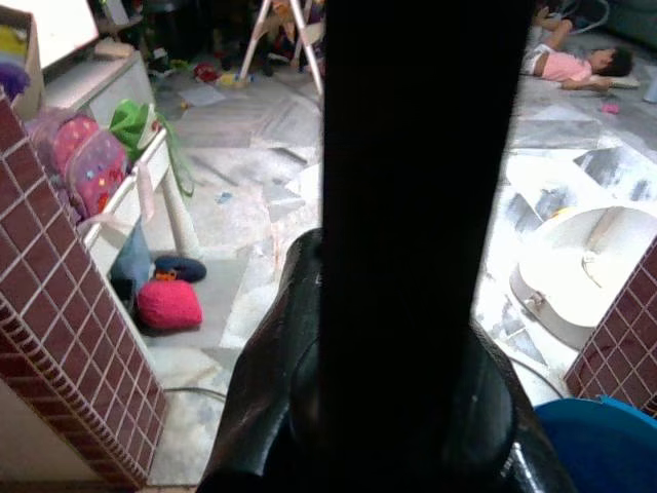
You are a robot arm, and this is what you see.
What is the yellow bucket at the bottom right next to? The bucket at the bottom right is blue, not yellow, and it's next to a wall with dark red tiles.
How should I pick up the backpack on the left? Lift it gently by a strap or top handle.
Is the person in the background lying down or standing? The person is lying down on the floor.
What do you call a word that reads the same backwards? A palindrome.
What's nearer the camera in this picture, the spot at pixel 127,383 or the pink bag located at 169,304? spot at pixel 127,383
